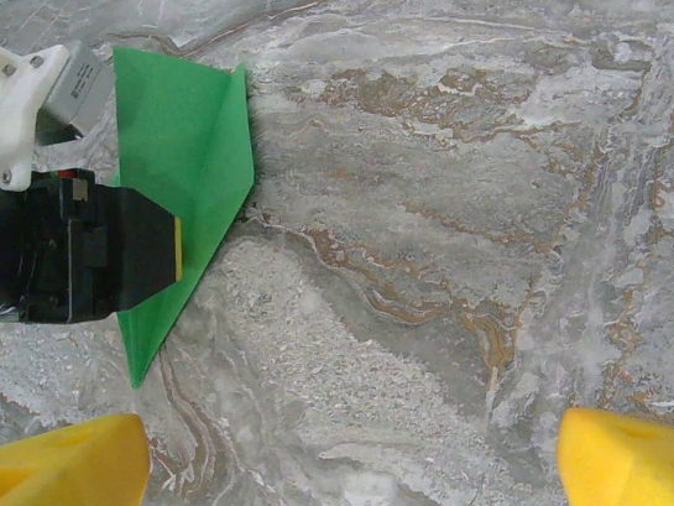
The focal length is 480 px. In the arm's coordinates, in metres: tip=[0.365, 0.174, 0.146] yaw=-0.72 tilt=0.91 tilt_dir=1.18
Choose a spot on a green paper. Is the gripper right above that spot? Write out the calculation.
Green paper: pixel (186, 152)
Where the gripper would land: (471, 445)
Error right in the image ≈ -0.150 m
Error up in the image ≈ 0.171 m
Image right, in the arm's axes = (cos(yaw), sin(yaw)) = (cos(-0.72), sin(-0.72)) = (0.752, -0.659)
Image up, in the arm's axes = (-sin(yaw), cos(yaw)) = (0.659, 0.752)
Move = error right * image right + error up * image up = -0.150 * (0.752, -0.659) + 0.171 * (0.659, 0.752) = (0.000, 0.227) m
New position = tip + move = (0.365, 0.174) + (0.000, 0.227) = (0.365, 0.401) m
Length of the move = sqrt(0.000^2 + 0.227^2) = 0.227 m
Lined up (within 0.02 m)? 0.227 >= 0.02, so no
